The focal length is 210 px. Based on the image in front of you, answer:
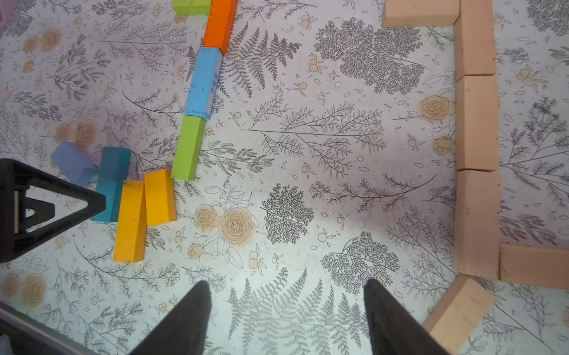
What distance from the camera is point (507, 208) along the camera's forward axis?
20.5 centimetres

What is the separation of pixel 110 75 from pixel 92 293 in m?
0.280

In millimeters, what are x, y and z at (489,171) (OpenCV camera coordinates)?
(195, -5, 201)

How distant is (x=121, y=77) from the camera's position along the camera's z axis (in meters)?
0.311

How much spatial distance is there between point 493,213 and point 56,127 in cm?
55.5

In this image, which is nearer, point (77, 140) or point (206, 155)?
point (206, 155)

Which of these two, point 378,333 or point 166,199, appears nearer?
point 378,333

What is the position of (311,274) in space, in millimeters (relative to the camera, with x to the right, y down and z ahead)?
(29, 96, 229)

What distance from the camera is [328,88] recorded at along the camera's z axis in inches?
9.95

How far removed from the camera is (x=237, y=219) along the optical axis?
0.251m

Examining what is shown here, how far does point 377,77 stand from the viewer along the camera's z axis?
24.4cm

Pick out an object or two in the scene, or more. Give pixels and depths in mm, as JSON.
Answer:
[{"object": "loose tan block", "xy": [457, 312], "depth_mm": 190}]

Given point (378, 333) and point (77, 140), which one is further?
point (77, 140)

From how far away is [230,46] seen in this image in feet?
0.934

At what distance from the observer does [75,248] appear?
0.938ft

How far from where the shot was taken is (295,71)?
26.3 centimetres

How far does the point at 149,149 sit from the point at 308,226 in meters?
0.228

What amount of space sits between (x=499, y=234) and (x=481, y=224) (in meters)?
0.016
